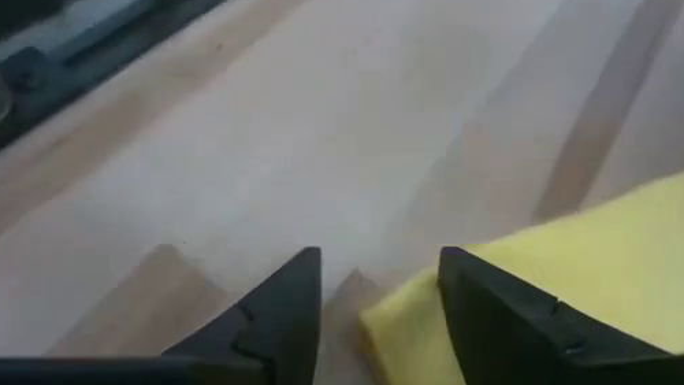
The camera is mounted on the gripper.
### In the eye-in-hand camera, how far vertically is the yellow towel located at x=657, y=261 from the gripper's approach line?
Down: 0.009 meters.

### How far in the gripper's pointing direction does the yellow towel lie beyond the fingertips?
Roughly 0.015 meters.

### Which way is the yellow towel from the fingertips, left or right, and how far?
Right: 0.082 meters.

